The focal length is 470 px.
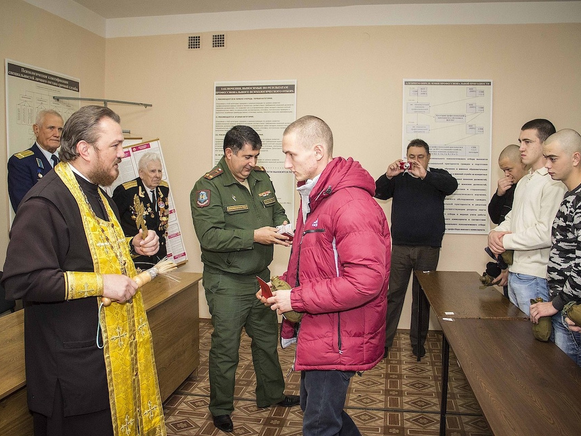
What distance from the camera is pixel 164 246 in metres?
4.23

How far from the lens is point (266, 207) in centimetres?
308

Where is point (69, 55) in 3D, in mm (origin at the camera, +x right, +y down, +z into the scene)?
(-2145, -1572, 4513)

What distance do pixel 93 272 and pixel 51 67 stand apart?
3.38 meters

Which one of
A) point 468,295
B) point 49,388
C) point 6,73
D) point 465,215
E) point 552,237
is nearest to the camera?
point 49,388

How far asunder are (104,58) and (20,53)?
1169mm

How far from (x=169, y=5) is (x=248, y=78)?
1.04 meters

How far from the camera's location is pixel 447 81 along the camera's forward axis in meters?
4.51

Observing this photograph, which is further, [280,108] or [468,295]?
[280,108]

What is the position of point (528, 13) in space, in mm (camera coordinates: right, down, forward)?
(2229, -1918, 4406)

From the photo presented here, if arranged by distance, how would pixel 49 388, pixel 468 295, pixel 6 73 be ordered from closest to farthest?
pixel 49 388 → pixel 468 295 → pixel 6 73

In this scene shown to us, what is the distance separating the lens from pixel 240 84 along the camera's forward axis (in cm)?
479

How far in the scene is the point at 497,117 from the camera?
4.49 meters

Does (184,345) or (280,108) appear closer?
(184,345)

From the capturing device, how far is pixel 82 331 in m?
1.68

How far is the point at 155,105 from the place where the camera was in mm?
4972

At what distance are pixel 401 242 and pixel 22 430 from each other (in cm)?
308

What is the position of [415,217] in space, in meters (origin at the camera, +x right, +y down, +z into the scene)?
(1.06, 0.00, 4.00)

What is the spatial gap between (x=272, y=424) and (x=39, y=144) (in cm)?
270

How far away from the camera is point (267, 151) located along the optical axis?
479 centimetres

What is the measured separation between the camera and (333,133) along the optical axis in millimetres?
4680

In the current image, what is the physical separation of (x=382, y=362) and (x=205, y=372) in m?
1.47

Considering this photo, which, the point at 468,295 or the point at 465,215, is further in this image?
the point at 465,215
